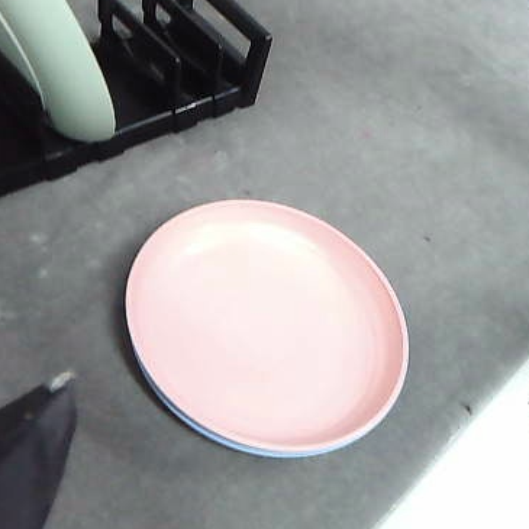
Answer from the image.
**Question:** Does the hand have to go higher or lower in its camera image to point at the green plate at 21,15?
**Answer:** up

**Question:** Straight-line distance, gripper fingertips to the pink plate at 267,326?
**Answer:** 14.1 inches

**Question:** Is the green plate at 21,15 to the gripper's left or to its right?
**Answer:** left

**Question:** How far is the rack at 50,116 beyond where the jaws currently end, along the gripper axis?
**Answer:** 14.3 inches

**Question:** What forward distance along the approach axis separates the fingertips from the green plate at 21,15?
**Answer:** 11.5 inches

**Question:** How far is the rack at 50,116 laterally from where the fingertips are?
**Answer:** 7.2 inches to the left

